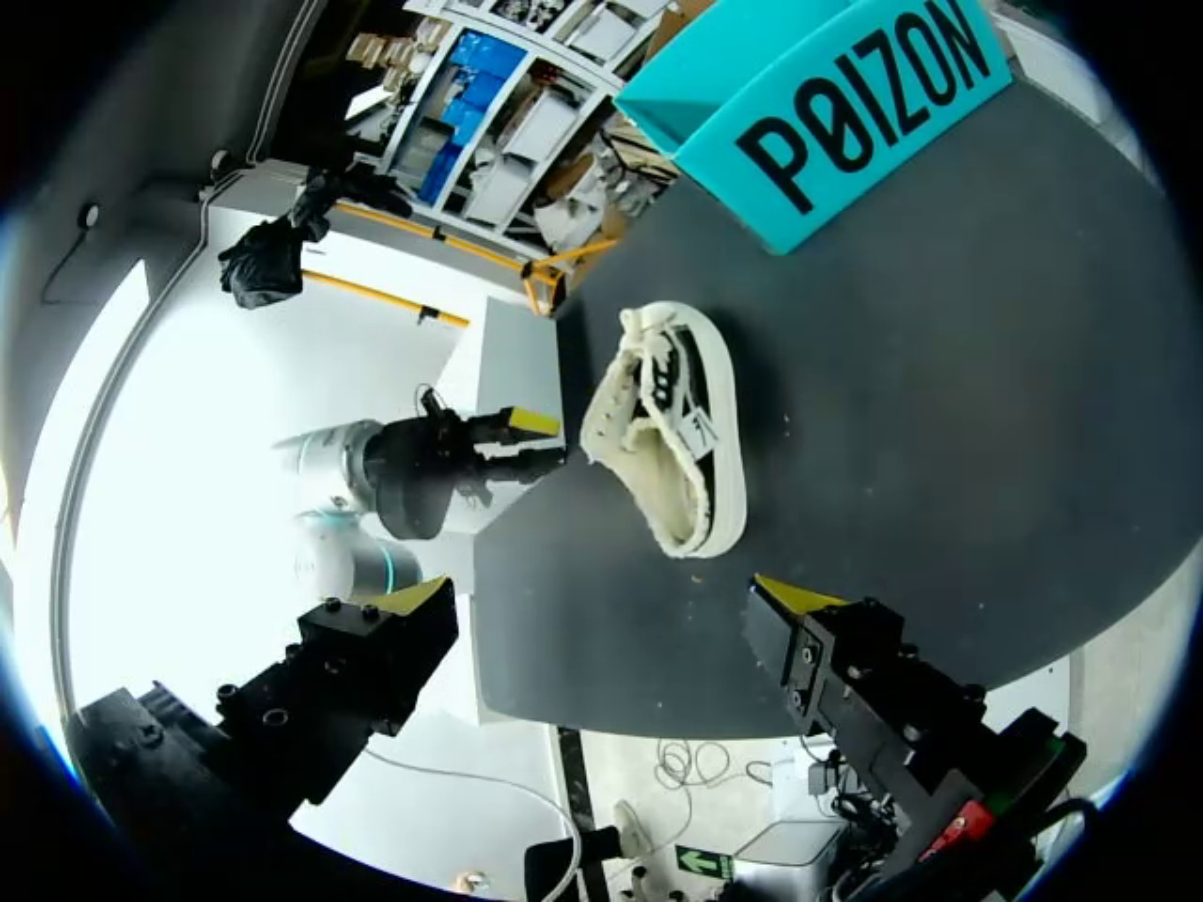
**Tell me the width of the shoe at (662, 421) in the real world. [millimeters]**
141 millimetres

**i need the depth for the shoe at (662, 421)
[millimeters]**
296 millimetres

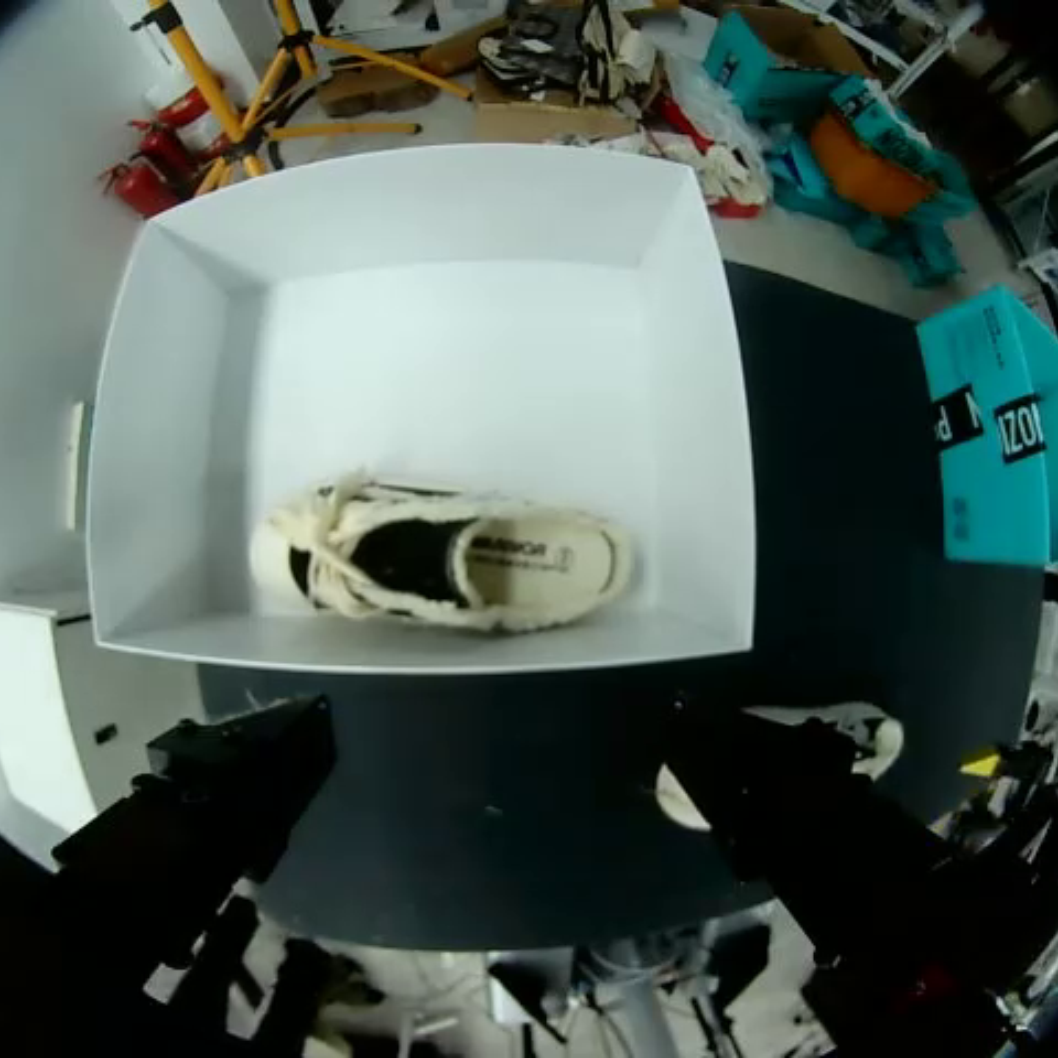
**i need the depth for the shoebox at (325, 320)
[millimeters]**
340 millimetres

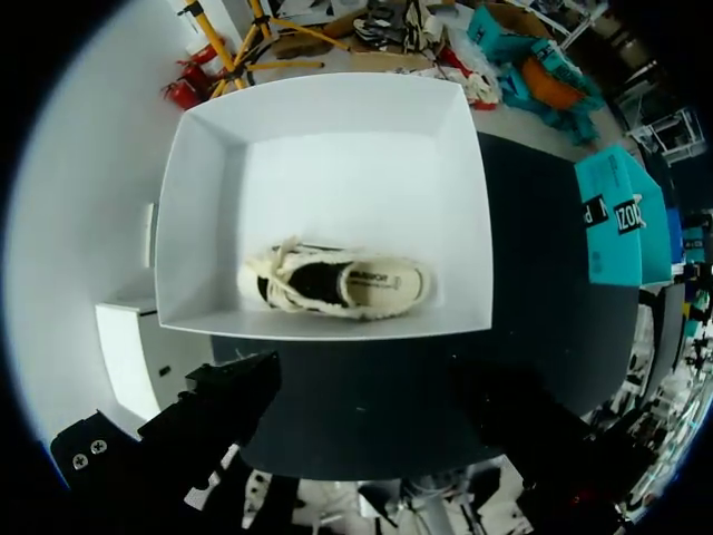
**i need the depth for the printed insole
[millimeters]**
319 millimetres

